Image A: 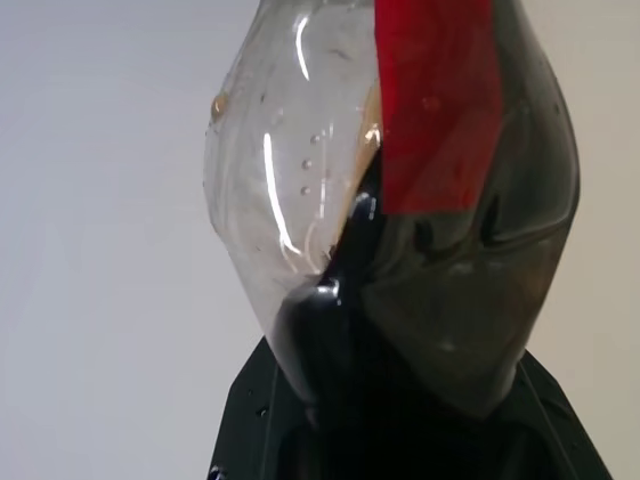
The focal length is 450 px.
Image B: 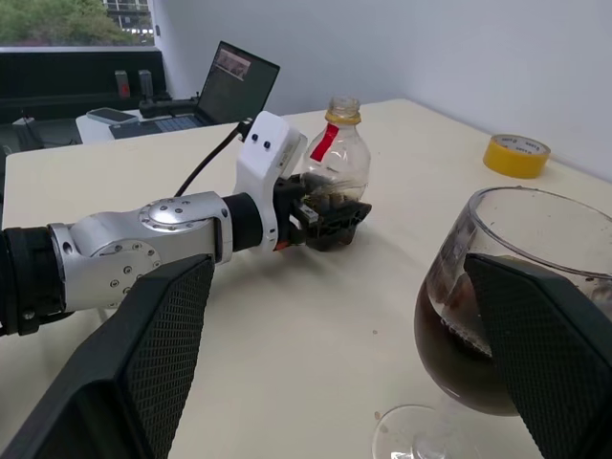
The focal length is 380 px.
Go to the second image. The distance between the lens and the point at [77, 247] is 9.7in.
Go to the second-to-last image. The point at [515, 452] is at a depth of 2.5in.
